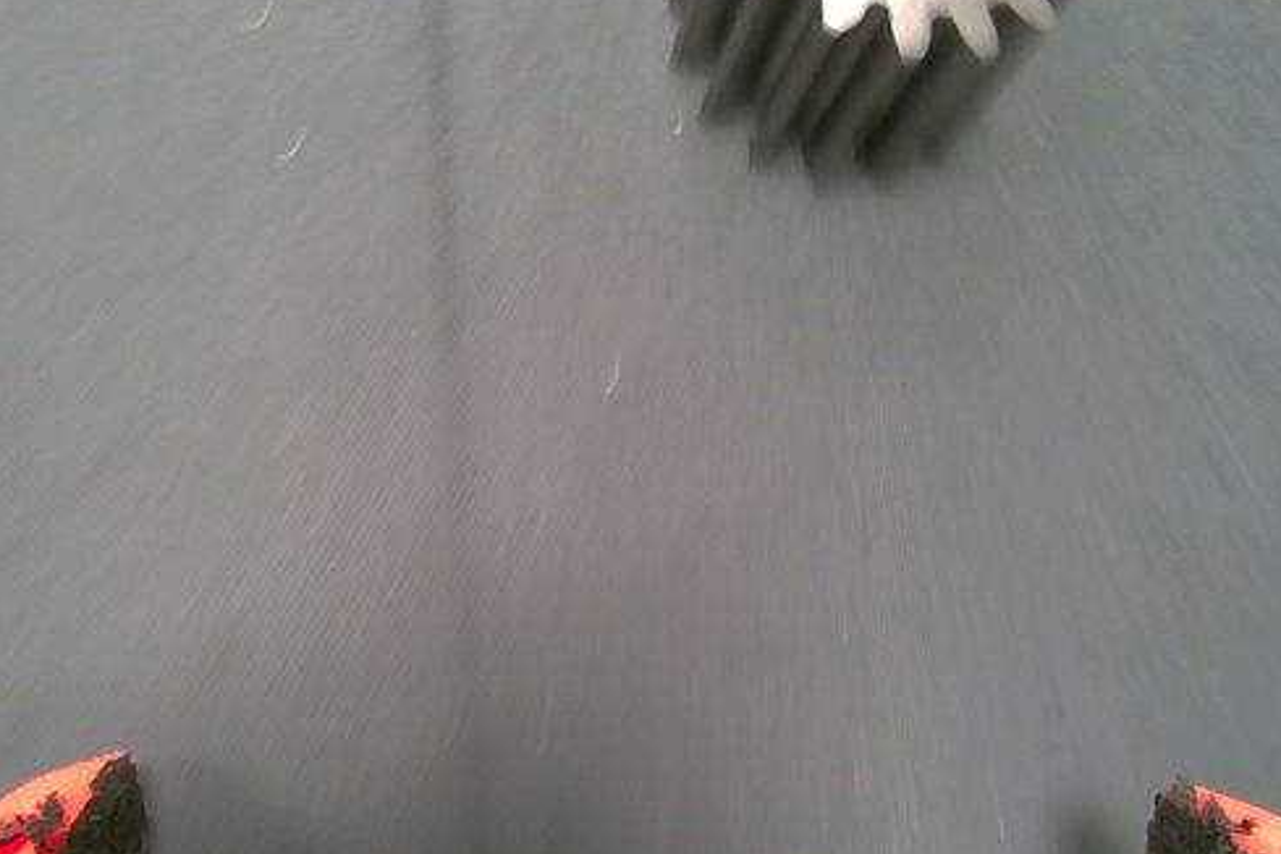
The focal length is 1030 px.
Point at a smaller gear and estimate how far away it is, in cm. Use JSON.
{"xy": [876, 30], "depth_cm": 11.1}
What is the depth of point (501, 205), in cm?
12.5
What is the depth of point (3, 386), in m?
0.114
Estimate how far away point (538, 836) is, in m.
0.113
